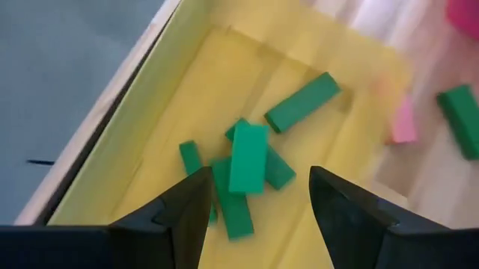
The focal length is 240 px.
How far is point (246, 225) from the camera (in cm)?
21.5
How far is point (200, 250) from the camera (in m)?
0.088
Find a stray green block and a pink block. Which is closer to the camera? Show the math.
Stray green block: pixel (250, 142), depth ≈ 21.0 cm
Pink block: pixel (462, 18), depth ≈ 25.6 cm
Comparison: 21.0 < 25.6
Closer: stray green block
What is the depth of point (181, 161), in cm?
23.7
